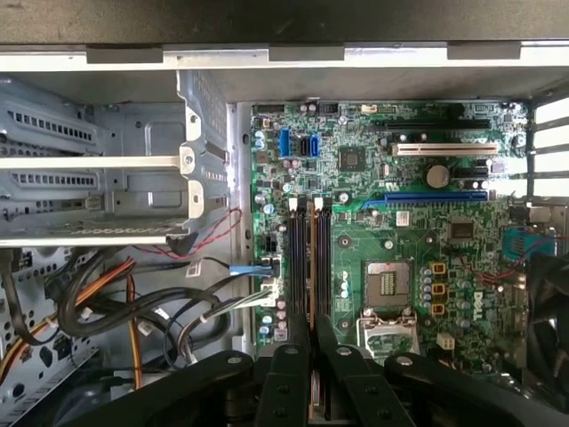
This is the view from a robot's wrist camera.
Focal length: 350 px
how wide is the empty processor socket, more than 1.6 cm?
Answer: Yes
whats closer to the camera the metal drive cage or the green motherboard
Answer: metal drive cage
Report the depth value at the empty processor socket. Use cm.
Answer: 31.1
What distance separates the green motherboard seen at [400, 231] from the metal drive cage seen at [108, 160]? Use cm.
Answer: 23.8
